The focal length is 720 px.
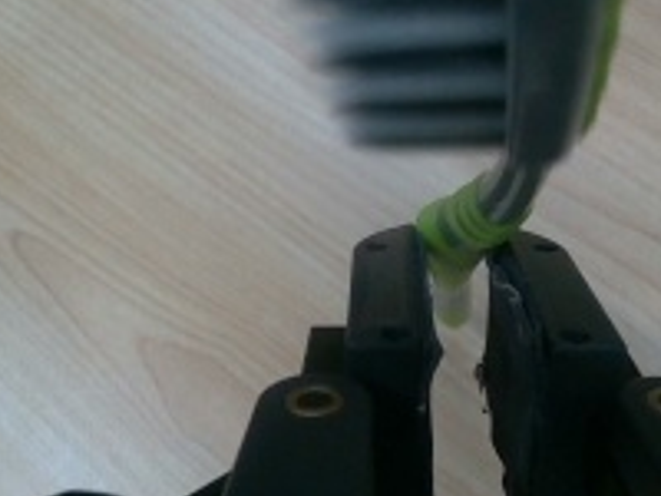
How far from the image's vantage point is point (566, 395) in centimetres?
7.6

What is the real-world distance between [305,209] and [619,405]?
0.174 metres

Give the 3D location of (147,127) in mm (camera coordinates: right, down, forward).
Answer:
(-63, -42, 255)

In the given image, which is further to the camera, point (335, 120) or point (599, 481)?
point (335, 120)

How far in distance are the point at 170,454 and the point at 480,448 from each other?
3.65 inches

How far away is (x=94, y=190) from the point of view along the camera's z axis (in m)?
0.249

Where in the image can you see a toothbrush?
(520, 44)

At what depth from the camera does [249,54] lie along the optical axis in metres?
0.260

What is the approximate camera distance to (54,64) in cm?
26.6

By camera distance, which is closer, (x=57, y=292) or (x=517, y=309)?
(x=517, y=309)

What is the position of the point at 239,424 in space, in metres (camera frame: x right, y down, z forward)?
(-0.027, 0.053, 0.219)

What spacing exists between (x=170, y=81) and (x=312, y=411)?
8.23 inches

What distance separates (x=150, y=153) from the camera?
25.1 centimetres

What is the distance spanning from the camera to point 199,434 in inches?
8.63

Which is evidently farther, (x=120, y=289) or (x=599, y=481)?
(x=120, y=289)

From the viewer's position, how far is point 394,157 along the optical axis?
0.242 m

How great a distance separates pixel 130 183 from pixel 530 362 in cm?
19.4

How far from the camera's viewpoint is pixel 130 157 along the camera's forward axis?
0.251m
